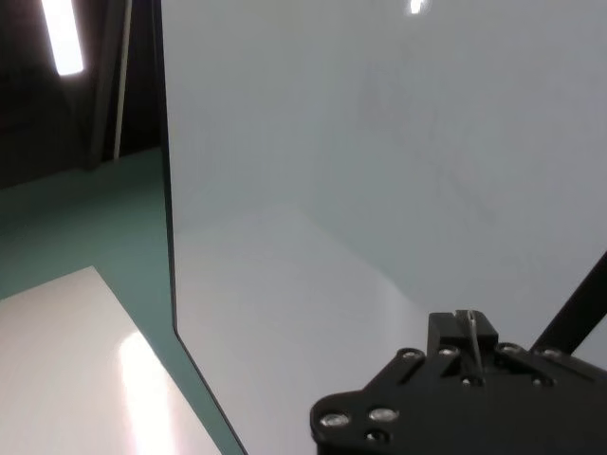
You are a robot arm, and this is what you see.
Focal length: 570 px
the spot at (81, 94) vs the spot at (514, 383), which is further away
A. the spot at (514, 383) B. the spot at (81, 94)
B
Which sits closer to the camera, the spot at (92, 230) or the spot at (54, 334), in this frame?
A. the spot at (92, 230) B. the spot at (54, 334)
B
How far from the camera would you say the spot at (14, 108) is?
A. 185 cm B. 90 cm C. 63 cm D. 129 cm
A
What's the z-distance of the spot at (370, 416) from the camera?
A. 11 cm B. 16 cm C. 7 cm
A
Camera distance of the spot at (45, 253)?
A. 78 cm B. 37 cm C. 17 cm D. 166 cm
D
